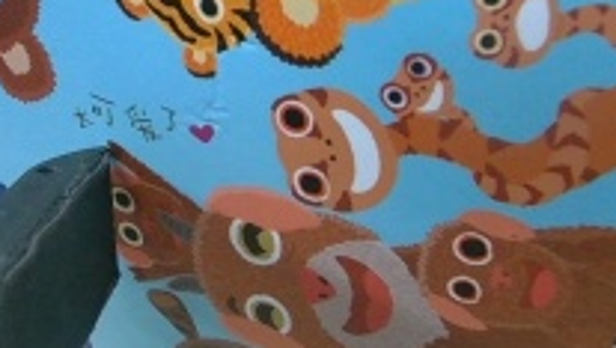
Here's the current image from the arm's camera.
Operator: Along the viewing direction, how far away is the spot at (221, 215)?
Robot: The image puts the spot at (221, 215) at a depth of 87 millimetres.
Operator: Which is closer to where the photo was taken from, the spot at (528, 111) or the spot at (126, 257)?
Robot: Between the spot at (528, 111) and the spot at (126, 257), the one that comes first in depth is the spot at (528, 111).
Operator: The spot at (165, 260) is how far from the camera?
Robot: From the viewpoint of this photo, the spot at (165, 260) is 95 millimetres away.
Operator: Can you tell how far the spot at (239, 99) is from the camera?
Robot: The estimated depth of the spot at (239, 99) from the camera is 78 millimetres.
